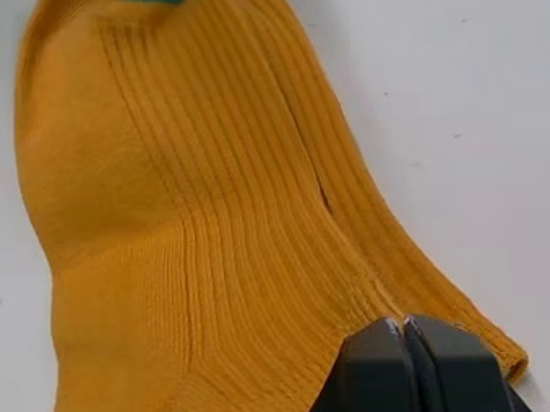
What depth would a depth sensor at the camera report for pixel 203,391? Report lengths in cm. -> 13.0
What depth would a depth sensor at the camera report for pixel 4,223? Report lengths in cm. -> 19.8
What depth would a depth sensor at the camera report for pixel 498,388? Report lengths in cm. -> 6.6
